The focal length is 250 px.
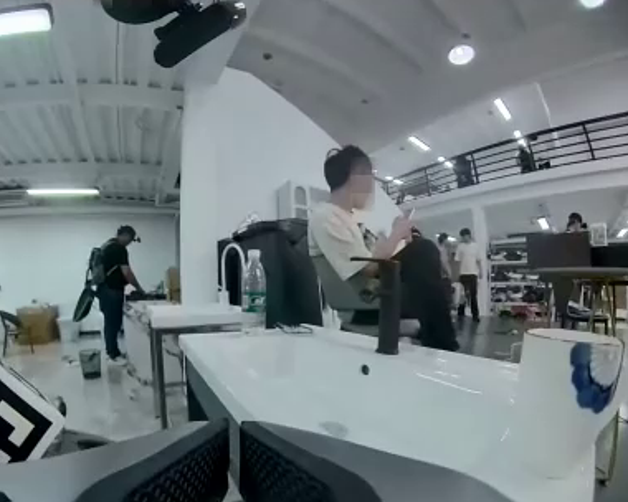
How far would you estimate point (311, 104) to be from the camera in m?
6.090

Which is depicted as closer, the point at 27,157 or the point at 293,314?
the point at 293,314

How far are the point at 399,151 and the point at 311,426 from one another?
7764 mm

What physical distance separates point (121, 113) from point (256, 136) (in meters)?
1.580

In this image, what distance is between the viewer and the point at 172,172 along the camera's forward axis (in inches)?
121.99

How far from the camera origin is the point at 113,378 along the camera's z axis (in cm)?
163.8

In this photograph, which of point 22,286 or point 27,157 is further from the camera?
point 22,286

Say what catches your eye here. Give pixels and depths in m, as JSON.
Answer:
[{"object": "black faucet", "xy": [389, 304], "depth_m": 0.469}]

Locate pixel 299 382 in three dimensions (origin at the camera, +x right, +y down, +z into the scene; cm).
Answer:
(-1.2, 18.0, 31.8)

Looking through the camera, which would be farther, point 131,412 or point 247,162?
point 247,162

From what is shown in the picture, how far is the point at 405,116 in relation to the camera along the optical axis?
20.517 ft

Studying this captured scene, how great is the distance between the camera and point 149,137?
2.592m

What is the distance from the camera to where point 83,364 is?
1617 millimetres

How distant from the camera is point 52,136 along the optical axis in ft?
6.132

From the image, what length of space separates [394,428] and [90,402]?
2.187 metres

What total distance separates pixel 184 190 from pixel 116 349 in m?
2.209

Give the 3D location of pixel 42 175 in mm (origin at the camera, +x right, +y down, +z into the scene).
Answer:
(-3667, -1319, 2199)

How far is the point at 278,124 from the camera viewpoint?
3.230 meters
